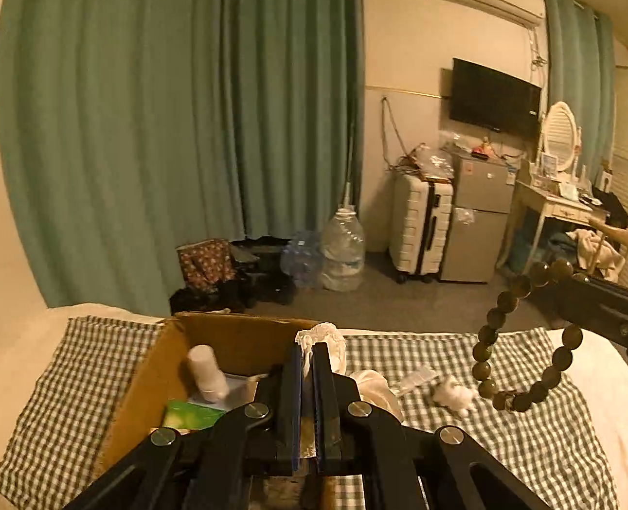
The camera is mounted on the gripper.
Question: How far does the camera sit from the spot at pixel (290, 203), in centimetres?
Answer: 204.4

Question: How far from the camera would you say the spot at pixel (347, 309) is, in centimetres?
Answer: 152.0

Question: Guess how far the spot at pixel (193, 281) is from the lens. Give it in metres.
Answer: 1.533

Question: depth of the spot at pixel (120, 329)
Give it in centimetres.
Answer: 48.7

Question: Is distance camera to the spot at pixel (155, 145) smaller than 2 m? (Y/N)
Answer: Y

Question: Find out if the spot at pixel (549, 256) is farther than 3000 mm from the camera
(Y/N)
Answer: N

